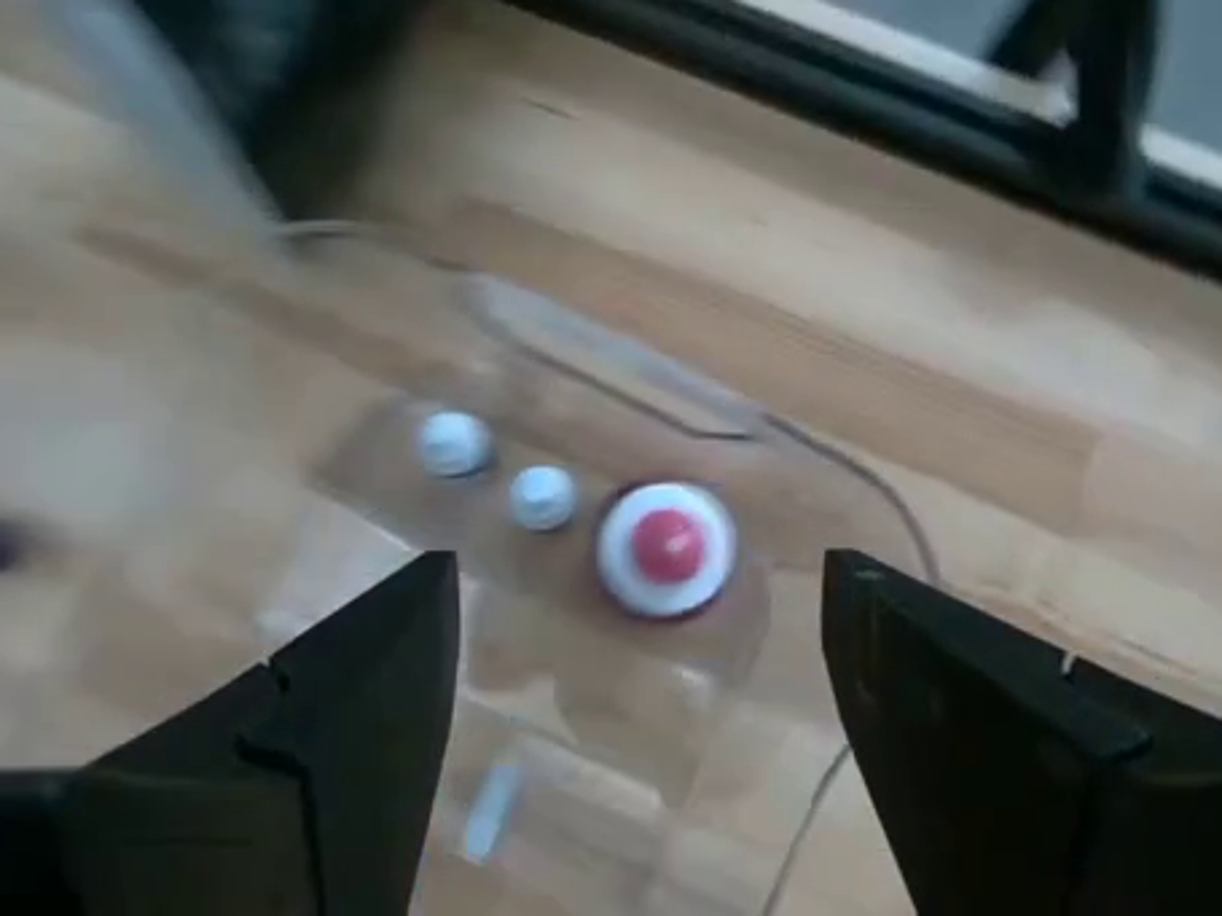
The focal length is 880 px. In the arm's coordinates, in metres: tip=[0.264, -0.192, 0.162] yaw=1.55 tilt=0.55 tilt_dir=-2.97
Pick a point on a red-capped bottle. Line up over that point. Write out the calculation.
Red-capped bottle: pixel (664, 546)
Where the gripper would land: (667, 594)
Gap right in the picture ≈ 0.000 m
Gap up in the picture ≈ 0.011 m
Picture right, in the arm's axes = (cos(yaw), sin(yaw)) = (cos(1.55), sin(1.55)) = (0.021, 1.000)
Picture up, in the arm's axes = (-sin(yaw), cos(yaw)) = (-1.000, 0.021)
Move = gap right · picture right + gap up · picture up = 0.000 · (0.021, 1.000) + 0.011 · (-1.000, 0.021) = (-0.011, 0.000) m
Goal = tip + move = (0.264, -0.192) + (-0.011, 0.000) = (0.253, -0.192) m
Length of the move = √((-0.011)² + 0.000²) = 0.011 m
Lined up already (within 0.02 m)? 0.011 < 0.02, so yes
